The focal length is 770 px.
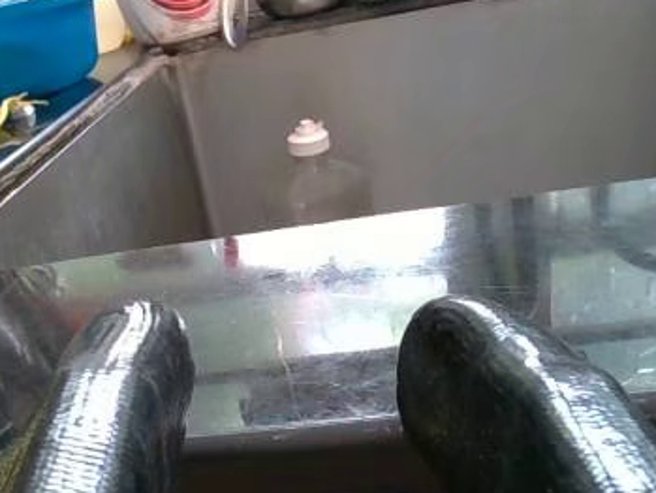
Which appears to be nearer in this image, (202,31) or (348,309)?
(348,309)

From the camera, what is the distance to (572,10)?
55.6 centimetres

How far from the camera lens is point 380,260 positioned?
0.16m

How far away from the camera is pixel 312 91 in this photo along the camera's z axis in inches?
22.85

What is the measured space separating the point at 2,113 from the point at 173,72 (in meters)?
0.20

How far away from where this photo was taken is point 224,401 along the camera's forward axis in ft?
0.40

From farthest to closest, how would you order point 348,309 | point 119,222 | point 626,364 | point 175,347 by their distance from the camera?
point 119,222, point 348,309, point 626,364, point 175,347

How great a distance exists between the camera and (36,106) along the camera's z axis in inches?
16.97

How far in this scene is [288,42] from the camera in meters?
0.57

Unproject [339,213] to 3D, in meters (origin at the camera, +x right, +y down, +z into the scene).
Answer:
(0.007, -0.024, 0.547)

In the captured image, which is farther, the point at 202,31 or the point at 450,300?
the point at 202,31

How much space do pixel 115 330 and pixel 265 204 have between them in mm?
471

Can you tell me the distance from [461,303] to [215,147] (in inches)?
20.67

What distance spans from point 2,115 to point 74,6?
0.10 meters

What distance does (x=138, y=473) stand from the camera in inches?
2.57

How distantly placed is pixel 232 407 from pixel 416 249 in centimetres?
6.4

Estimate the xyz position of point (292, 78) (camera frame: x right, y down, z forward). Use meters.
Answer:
(-0.028, -0.126, 0.577)

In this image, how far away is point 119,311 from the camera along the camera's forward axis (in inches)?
3.84

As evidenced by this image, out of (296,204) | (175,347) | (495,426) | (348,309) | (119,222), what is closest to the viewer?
(495,426)

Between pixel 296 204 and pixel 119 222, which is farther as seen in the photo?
pixel 296 204

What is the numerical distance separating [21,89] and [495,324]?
42.2 cm

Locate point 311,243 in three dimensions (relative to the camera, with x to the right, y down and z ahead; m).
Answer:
(-0.004, -0.001, 0.177)

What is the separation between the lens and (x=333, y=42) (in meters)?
0.57
